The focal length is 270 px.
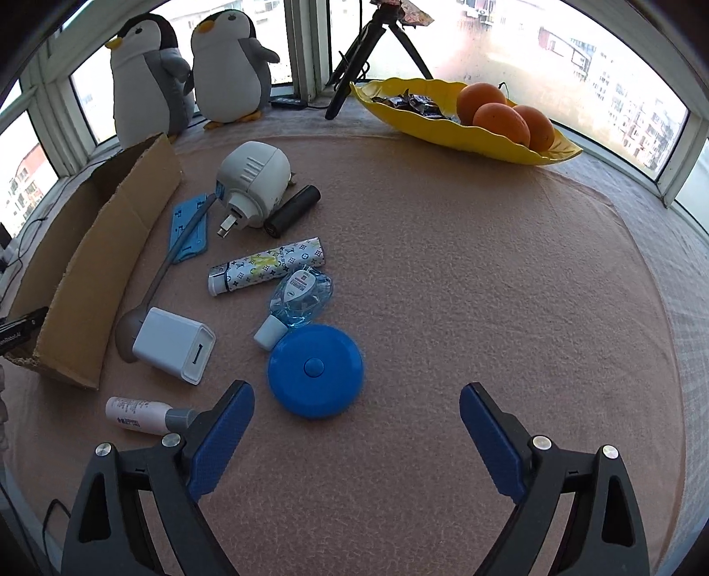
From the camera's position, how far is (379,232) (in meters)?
0.198

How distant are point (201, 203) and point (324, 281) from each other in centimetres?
16.5

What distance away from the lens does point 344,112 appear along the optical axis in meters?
0.329

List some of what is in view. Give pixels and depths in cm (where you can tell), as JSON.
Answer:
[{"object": "yellow dish", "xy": [465, 129], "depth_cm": 19.9}, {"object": "white-pink tube", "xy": [142, 415], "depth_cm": 11.3}, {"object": "blue card", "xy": [196, 242], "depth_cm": 19.3}, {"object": "box wall", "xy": [102, 262]}, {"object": "black cylinder", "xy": [292, 210], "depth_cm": 19.3}, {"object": "small clear bottle", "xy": [301, 297]}]

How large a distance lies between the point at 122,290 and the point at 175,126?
0.360m

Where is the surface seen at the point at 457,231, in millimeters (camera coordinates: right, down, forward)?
(80, -60, 199)

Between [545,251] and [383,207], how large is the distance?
147 mm

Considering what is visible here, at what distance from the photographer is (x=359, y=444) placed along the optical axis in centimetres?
12.9

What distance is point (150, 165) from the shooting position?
178 millimetres

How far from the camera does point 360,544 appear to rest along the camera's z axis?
0.330 feet

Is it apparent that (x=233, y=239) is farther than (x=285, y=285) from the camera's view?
Yes

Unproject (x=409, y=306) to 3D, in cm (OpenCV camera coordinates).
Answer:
(3.3, -0.1, 16.8)

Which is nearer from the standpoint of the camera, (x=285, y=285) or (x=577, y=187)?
(x=285, y=285)

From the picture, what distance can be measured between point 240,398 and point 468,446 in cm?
11.6

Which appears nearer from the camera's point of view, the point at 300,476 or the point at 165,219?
the point at 300,476

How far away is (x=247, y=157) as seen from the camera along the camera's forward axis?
0.165 metres

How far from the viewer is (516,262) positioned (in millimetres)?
185

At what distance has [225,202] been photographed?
0.604ft
